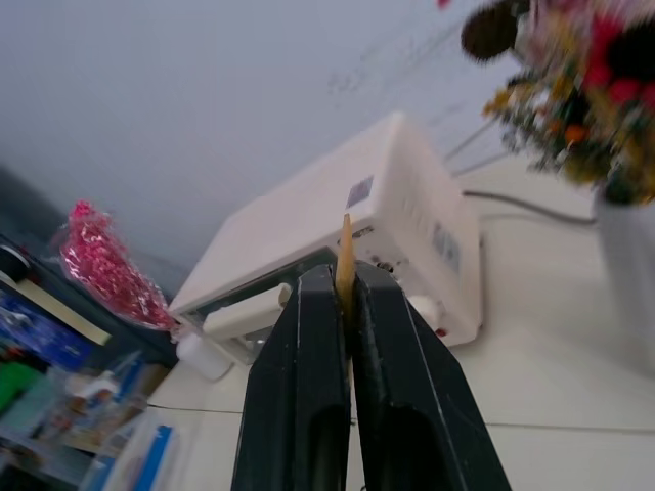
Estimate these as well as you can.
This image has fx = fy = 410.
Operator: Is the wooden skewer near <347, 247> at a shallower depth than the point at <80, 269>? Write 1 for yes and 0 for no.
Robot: 1
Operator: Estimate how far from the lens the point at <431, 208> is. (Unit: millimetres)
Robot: 398 millimetres.
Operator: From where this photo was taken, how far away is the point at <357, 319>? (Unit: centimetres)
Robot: 7.9 centimetres.
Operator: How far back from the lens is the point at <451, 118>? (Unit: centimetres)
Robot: 58.9 centimetres.
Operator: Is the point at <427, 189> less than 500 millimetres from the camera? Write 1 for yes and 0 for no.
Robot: 1
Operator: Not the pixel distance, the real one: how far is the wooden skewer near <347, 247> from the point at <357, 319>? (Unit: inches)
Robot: 0.7 inches.
